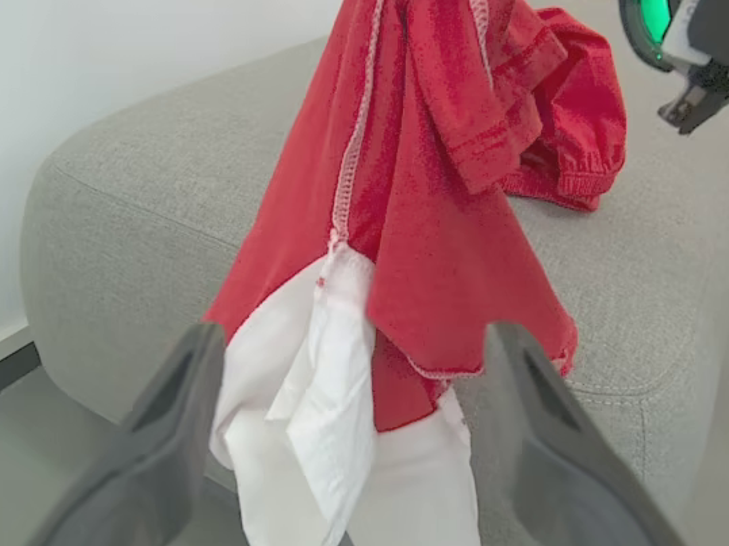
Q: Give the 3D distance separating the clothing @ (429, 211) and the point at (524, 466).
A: Approximately 6.7in
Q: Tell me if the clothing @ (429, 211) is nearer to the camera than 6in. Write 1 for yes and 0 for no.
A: 0
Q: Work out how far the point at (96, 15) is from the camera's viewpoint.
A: Approximately 27.0in
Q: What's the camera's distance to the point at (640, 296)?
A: Approximately 17.0in
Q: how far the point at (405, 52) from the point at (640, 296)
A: Approximately 10.3in
